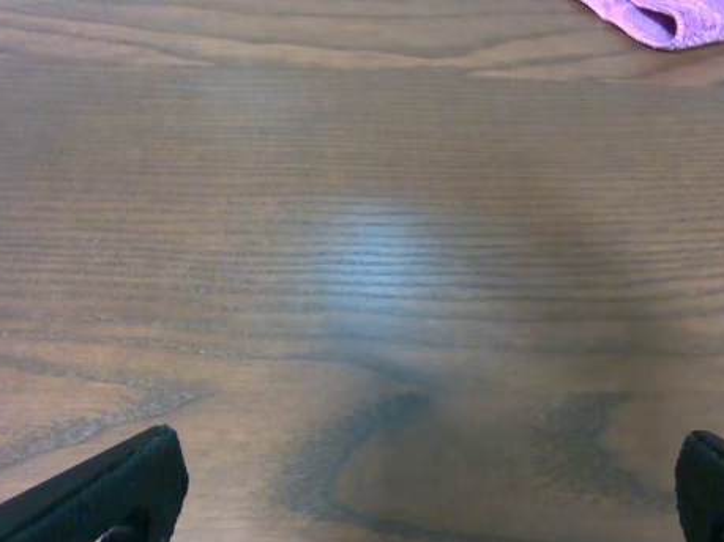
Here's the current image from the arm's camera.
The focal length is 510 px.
Prompt: Find the gripper displacement, left-right and up-down in the camera view, that aligns it with the purple cloth near (x=672, y=24). (Unit: inches) Answer in a sentence.
Response: The move is 5.9 inches to the right and 3.4 inches up.

Prompt: At what distance from the camera does the purple cloth near (x=672, y=24) appear? (Unit: inches) Answer in a sentence.
Response: The purple cloth near (x=672, y=24) sits about 12.2 inches away.

